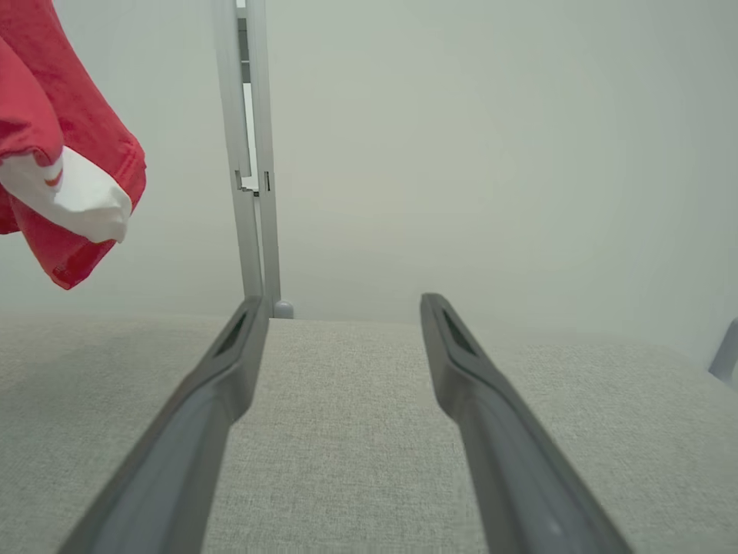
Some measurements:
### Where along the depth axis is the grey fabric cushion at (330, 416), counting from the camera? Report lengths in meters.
0.304 m

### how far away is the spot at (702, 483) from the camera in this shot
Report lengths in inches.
10.9 in

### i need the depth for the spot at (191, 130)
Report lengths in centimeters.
64.5 cm

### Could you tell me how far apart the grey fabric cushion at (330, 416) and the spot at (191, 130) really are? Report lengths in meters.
0.580 m

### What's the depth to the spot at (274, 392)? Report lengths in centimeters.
32.5 cm

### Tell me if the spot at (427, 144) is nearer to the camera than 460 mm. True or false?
false

